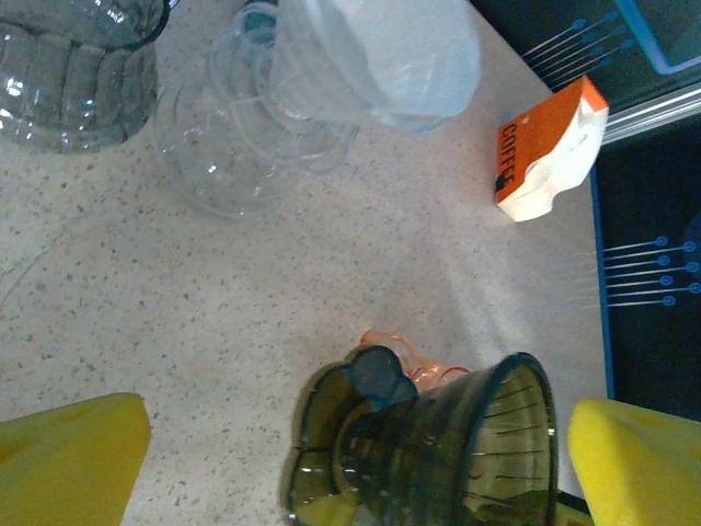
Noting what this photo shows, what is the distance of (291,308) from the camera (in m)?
0.333

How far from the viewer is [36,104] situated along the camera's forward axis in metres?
0.213

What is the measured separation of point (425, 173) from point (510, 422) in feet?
1.069

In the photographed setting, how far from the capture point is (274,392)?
0.311 metres

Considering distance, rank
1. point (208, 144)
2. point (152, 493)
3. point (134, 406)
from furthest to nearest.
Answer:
point (208, 144)
point (152, 493)
point (134, 406)

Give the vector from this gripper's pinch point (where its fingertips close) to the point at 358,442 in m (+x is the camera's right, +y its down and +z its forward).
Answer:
(0.002, 0.043, 0.091)

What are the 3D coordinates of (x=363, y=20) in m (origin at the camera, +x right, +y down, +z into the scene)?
(0.004, -0.084, 0.147)

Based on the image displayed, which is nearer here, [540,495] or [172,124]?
[540,495]

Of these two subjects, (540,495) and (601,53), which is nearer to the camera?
(540,495)

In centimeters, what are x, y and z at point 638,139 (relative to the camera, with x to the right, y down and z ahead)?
(57.2, -24.4, 83.9)

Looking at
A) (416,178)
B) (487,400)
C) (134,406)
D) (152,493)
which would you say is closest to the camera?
(134,406)

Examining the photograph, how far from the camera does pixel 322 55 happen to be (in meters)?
0.150

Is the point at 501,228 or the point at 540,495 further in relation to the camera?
the point at 501,228

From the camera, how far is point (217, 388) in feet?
0.932

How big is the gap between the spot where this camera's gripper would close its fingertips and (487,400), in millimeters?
65

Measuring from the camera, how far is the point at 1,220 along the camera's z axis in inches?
8.80

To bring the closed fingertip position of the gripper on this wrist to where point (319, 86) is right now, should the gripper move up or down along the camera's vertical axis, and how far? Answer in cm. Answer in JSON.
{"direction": "up", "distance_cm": 10.4}

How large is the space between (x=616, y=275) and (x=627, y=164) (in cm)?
22.7

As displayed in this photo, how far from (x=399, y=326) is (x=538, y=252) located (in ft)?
1.079

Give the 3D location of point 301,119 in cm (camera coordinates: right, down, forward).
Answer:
(-2.6, -7.7, 22.9)

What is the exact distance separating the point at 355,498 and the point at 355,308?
0.200 metres

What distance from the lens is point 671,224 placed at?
0.756 m

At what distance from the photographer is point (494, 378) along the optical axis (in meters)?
0.147

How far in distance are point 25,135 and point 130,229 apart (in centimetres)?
7.2

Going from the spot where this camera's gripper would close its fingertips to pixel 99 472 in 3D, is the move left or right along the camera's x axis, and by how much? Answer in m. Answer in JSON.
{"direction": "left", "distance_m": 0.047}

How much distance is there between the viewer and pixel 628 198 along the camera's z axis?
2.706 ft

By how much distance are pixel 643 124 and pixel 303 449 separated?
940 mm
